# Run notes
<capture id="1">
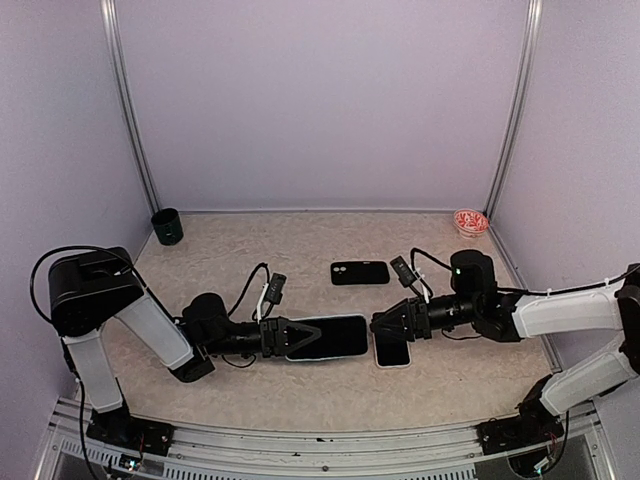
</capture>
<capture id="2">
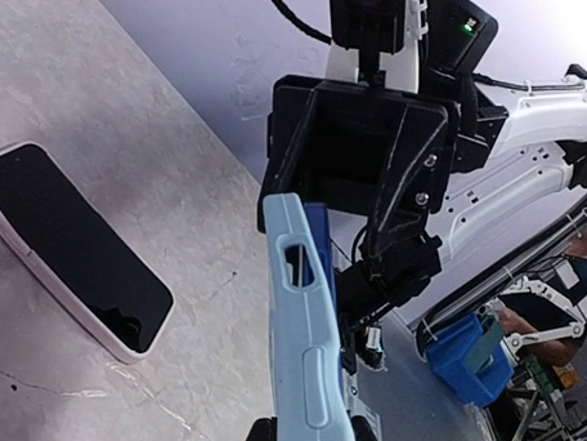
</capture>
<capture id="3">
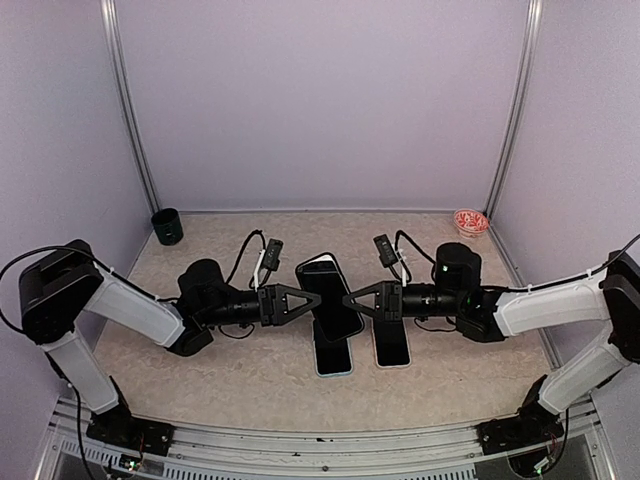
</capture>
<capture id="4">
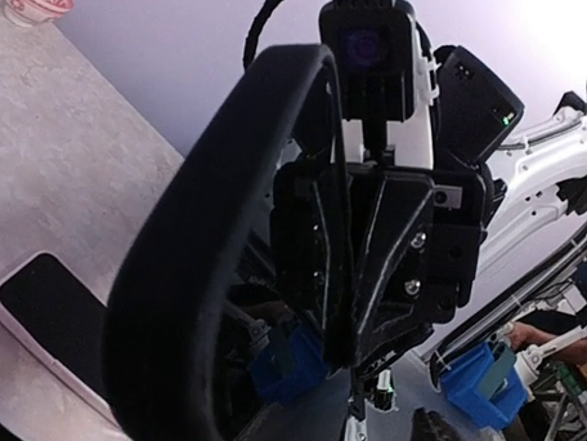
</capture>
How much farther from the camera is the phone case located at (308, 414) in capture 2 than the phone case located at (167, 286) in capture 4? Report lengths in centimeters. 2.3cm
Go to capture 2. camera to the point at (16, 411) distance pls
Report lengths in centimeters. Around 16.6cm
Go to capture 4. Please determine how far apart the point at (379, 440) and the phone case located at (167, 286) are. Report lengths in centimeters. Around 52.4cm
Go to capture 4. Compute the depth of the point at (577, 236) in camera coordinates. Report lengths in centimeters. Around 70.1cm
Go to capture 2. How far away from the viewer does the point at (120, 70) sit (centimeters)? Around 48.5cm
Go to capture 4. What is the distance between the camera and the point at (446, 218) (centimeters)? Around 19.2cm
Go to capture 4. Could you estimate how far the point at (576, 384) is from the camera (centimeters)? Around 328.5cm
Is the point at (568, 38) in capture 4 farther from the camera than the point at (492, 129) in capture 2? Yes
